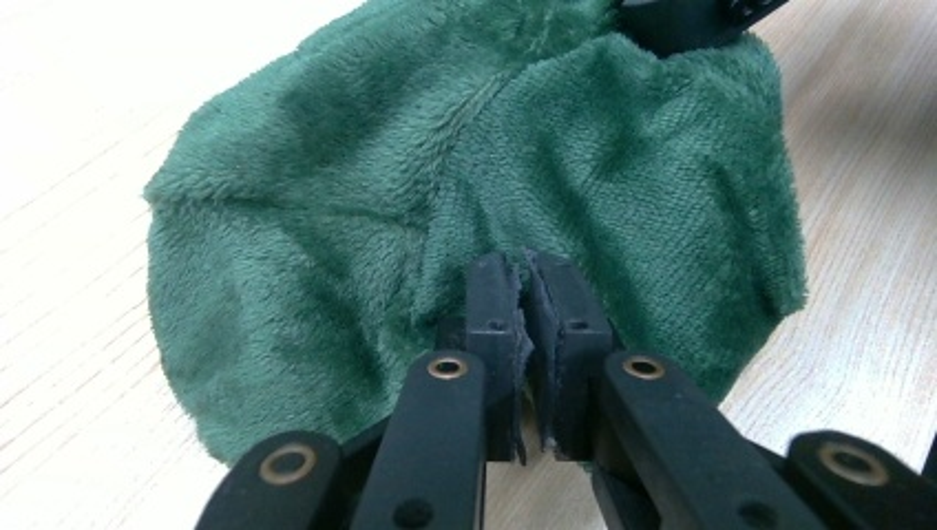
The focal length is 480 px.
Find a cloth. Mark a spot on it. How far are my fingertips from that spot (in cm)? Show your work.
Where the fingertips would meet: pixel (509, 297), depth ≈ 11.4 cm
Cloth: pixel (332, 221), depth ≈ 11.0 cm
Forward = object depth − fingertip depth = 11.0 − 11.4 = -0.4 cm
Right of the fingertips ≈ -4.1 cm
Down from the fingertips ≈ -1.7 cm
Straight-line distance = √(forward² + right² + down²) = √((-0.4)² + (-4.1)² + (-1.7)²) = 4.5 cm
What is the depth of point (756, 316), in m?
0.111
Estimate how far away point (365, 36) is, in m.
0.117
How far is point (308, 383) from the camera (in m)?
0.097
